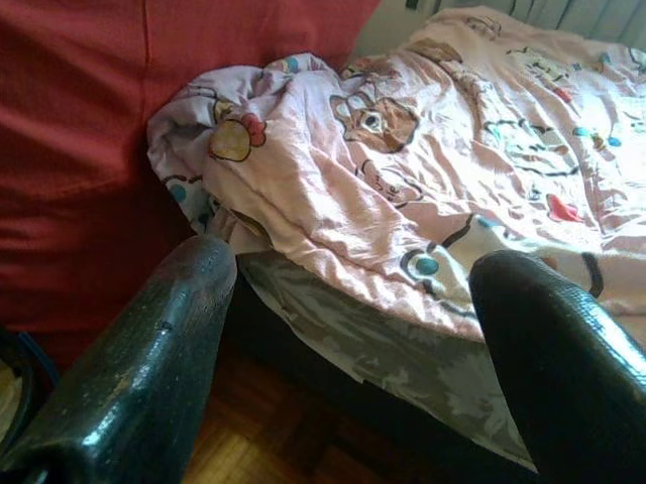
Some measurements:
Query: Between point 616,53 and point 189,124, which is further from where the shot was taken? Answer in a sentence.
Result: Comparing how far point 189,124 and point 616,53 are from the camera, the farther is point 616,53.
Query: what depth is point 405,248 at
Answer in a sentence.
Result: The estimated depth of point 405,248 from the camera is 49.4 centimeters.
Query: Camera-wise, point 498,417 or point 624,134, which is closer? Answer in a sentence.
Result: Out of point 498,417 and point 624,134, closest to the camera is point 498,417.
